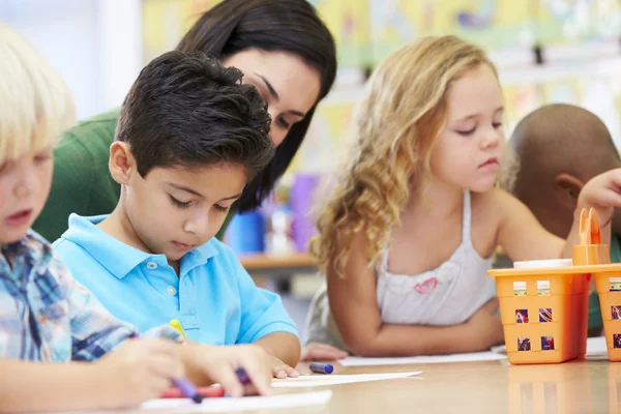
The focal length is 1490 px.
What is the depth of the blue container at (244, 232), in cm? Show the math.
Endpoints: (244, 213), (244, 254)
Physical size ~ 9.2 cm
Size in pixels = 254 - 213 = 41 px
Distance from the camera = focal length * physical size / size in pixels = 1490 * 9.2 / 41 = 334.3 cm
